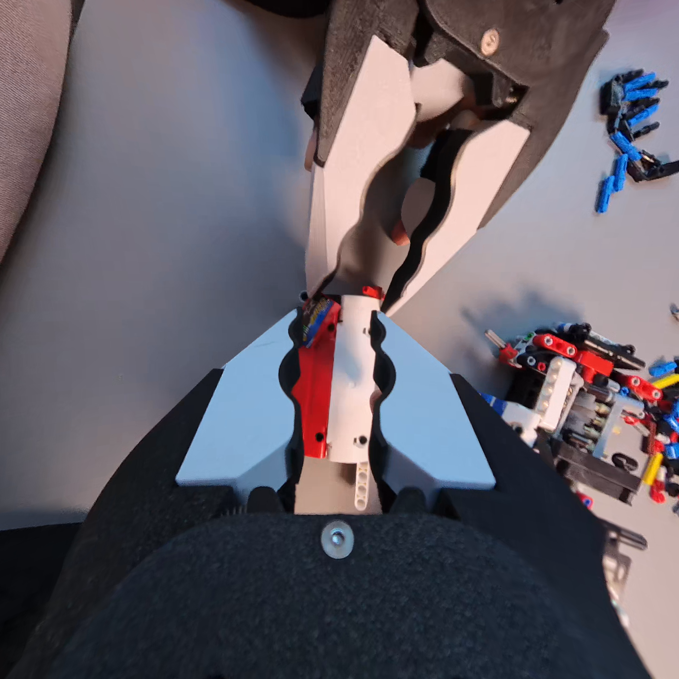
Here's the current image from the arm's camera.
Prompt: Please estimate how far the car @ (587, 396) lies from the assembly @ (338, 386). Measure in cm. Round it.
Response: approx 14 centimetres

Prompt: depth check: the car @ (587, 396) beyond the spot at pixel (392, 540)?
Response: yes

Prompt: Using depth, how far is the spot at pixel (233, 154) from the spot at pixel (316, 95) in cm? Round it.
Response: Roughly 9 centimetres.

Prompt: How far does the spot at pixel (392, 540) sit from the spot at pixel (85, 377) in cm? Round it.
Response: I'd say 20 centimetres.

